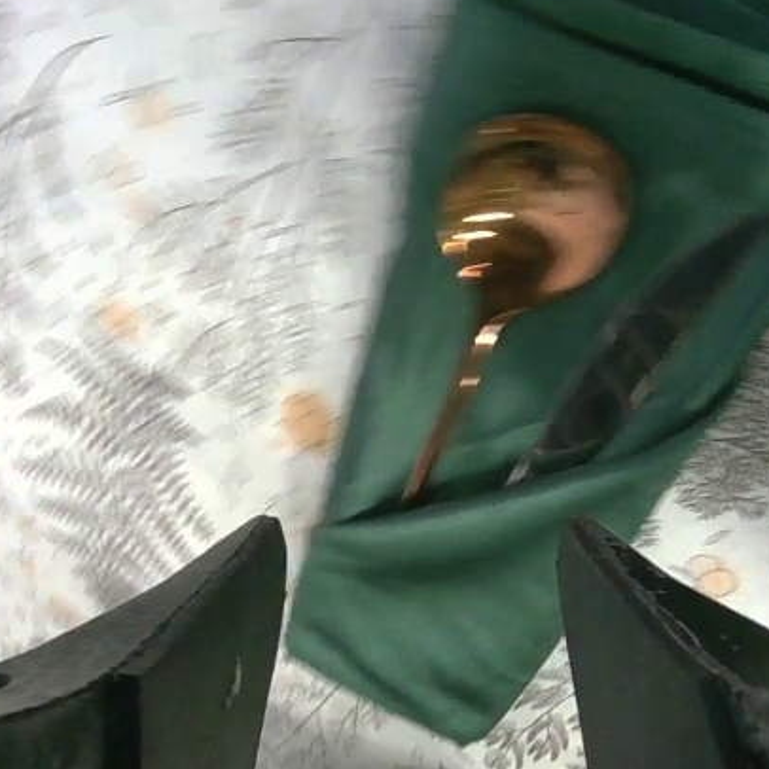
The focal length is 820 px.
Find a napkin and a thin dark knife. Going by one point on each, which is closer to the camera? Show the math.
Napkin: pixel (726, 74), depth ≈ 15.0 cm
Thin dark knife: pixel (614, 381), depth ≈ 20.0 cm
Compare the depths: 15.0 < 20.0
Answer: napkin
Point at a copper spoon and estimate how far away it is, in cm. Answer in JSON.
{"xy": [536, 192], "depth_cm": 17.5}
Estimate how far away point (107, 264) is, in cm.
27.9
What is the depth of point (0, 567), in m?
0.41
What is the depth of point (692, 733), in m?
0.07
